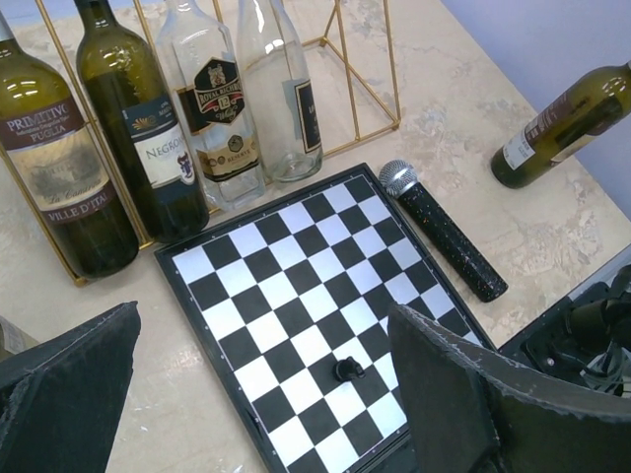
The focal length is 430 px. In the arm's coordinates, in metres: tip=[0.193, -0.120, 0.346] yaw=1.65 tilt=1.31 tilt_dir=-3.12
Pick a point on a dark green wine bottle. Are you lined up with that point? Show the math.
Dark green wine bottle: pixel (28, 105)
Going straight down, the gripper lands at: (202, 400)
Gap right in the image ≈ -0.169 m
Gap up in the image ≈ 0.206 m
Image right, in the arm's axes = (cos(yaw), sin(yaw)) = (cos(1.65), sin(1.65)) = (-0.079, 0.997)
Image up, in the arm's axes = (-sin(yaw), cos(yaw)) = (-0.997, -0.079)
Move = gap right × image right + gap up × image up = -0.169 × (-0.079, 0.997) + 0.206 × (-0.997, -0.079) = (-0.192, -0.185) m
New position = tip + move = (0.193, -0.120) + (-0.192, -0.185) = (0.001, -0.305) m
Length of the move = √((-0.192)² + (-0.185)²) = 0.267 m
Lined up (within 0.02 m)? 0.267 ≥ 0.02, so no
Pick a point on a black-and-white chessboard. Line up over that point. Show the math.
Black-and-white chessboard: pixel (289, 280)
Going straight down, the gripper lands at: (202, 400)
Gap right in the image ≈ 0.089 m
Gap up in the image ≈ 0.134 m
Image right, in the arm's axes = (cos(yaw), sin(yaw)) = (cos(1.65), sin(1.65)) = (-0.079, 0.997)
Image up, in the arm's axes = (-sin(yaw), cos(yaw)) = (-0.997, -0.079)
Move = gap right × image right + gap up × image up = 0.089 × (-0.079, 0.997) + 0.134 × (-0.997, -0.079) = (-0.141, 0.078) m
New position = tip + move = (0.193, -0.120) + (-0.141, 0.078) = (0.052, -0.042) m
Length of the move = √((-0.141)² + 0.078²) = 0.161 m
Lined up before moving (within 0.02 m)? 0.161 ≥ 0.02, so no
